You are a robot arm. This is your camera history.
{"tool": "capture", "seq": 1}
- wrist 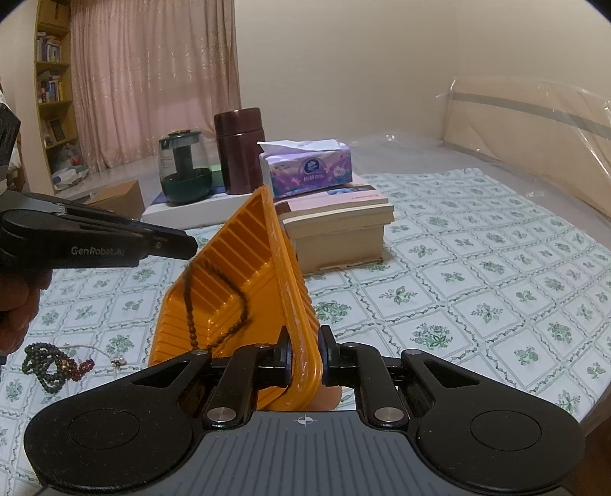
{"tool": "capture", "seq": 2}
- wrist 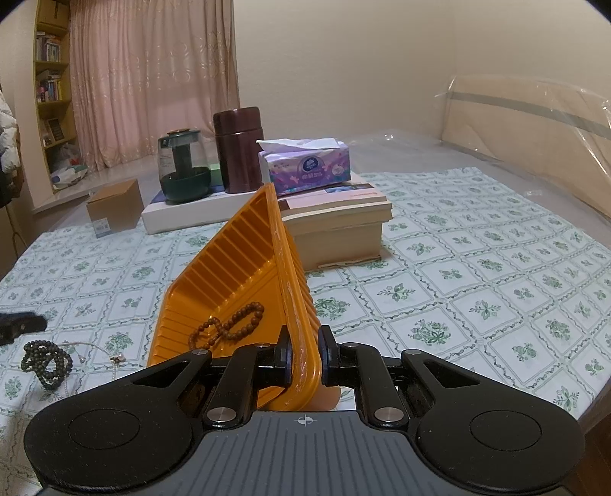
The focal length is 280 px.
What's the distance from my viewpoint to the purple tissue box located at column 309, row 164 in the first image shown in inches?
approximately 16.7 in
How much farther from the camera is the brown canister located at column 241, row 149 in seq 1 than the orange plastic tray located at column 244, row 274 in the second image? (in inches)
9.5 in
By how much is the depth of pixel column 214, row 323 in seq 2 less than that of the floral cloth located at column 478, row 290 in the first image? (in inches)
2.4 in
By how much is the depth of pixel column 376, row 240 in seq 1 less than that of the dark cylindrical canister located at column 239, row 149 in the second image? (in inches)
5.0 in
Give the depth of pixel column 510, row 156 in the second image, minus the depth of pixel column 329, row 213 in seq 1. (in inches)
25.1 in
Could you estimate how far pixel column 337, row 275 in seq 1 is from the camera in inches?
approximately 17.1 in
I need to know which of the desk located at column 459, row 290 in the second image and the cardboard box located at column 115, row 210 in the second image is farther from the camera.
the cardboard box
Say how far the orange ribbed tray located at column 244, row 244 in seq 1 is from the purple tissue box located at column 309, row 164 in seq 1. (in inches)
approximately 7.1 in
